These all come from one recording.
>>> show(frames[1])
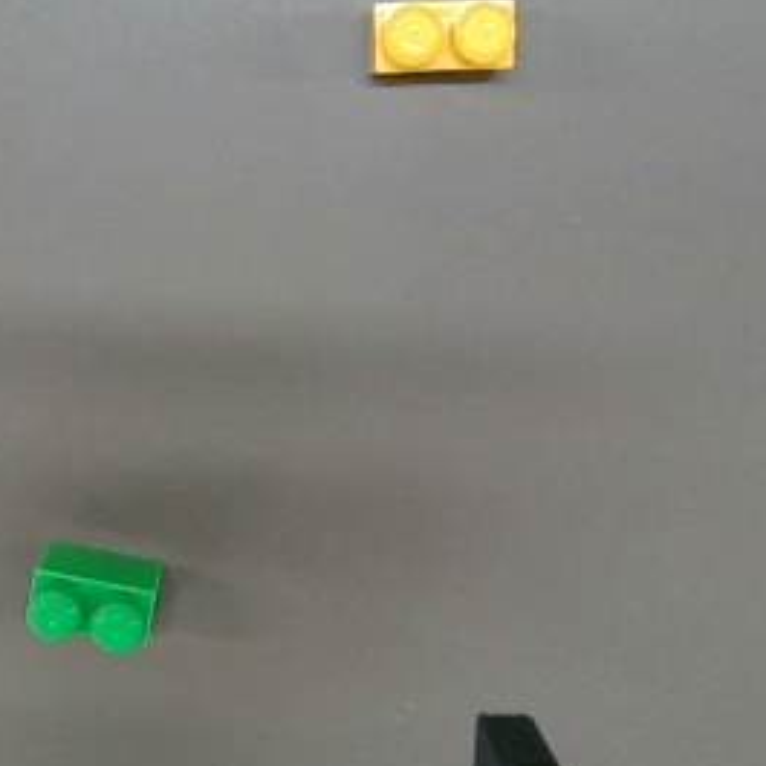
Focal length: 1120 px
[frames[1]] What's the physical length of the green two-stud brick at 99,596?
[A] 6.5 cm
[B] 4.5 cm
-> [A] 6.5 cm
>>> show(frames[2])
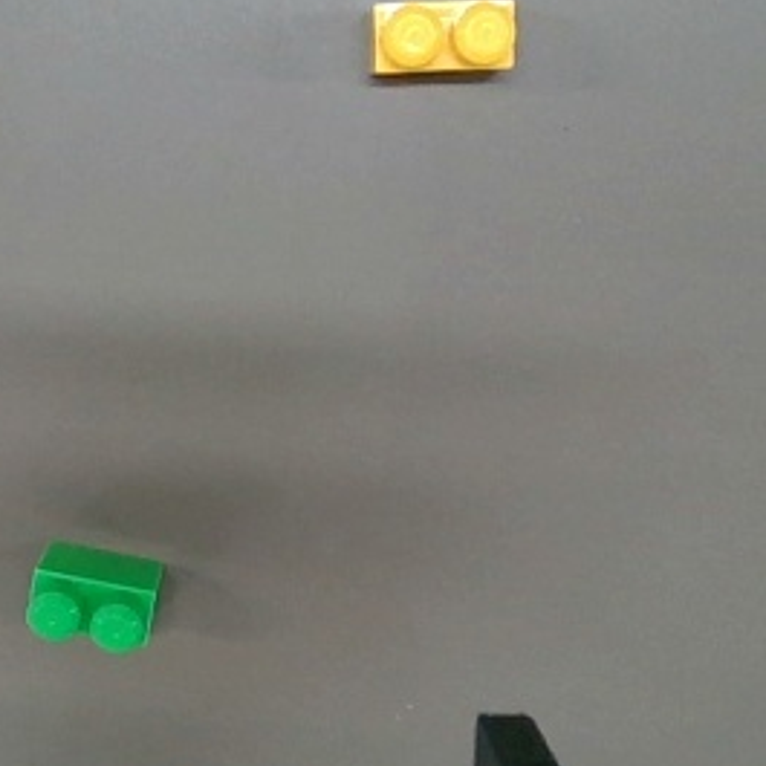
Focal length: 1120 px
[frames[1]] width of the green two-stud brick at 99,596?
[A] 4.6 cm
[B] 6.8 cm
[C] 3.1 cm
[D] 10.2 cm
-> [A] 4.6 cm
